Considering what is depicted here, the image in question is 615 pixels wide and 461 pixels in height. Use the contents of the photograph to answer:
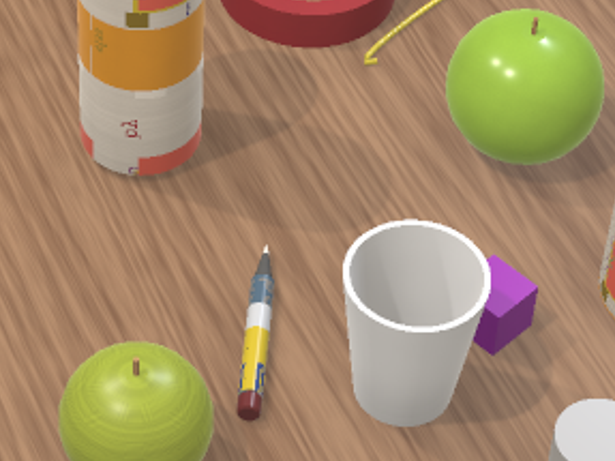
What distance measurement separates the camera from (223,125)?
1233 millimetres

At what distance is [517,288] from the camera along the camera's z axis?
3.706ft

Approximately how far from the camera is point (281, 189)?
3.951 feet

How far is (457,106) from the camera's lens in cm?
119.5

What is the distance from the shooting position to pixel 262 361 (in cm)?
111.6
